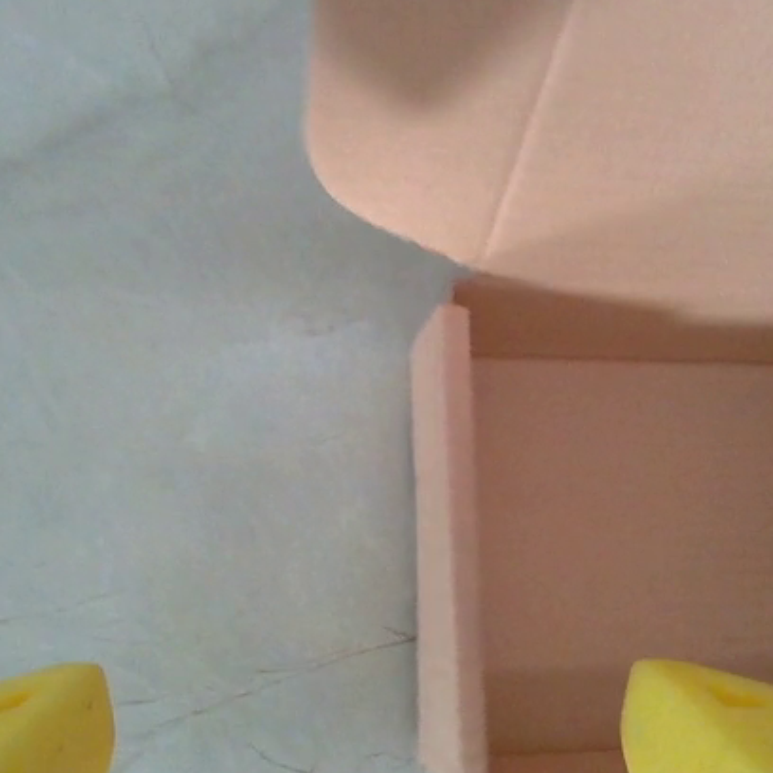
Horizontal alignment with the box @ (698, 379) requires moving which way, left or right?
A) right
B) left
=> A
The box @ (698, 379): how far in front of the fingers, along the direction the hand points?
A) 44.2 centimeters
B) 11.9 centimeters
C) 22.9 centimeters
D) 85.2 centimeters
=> B
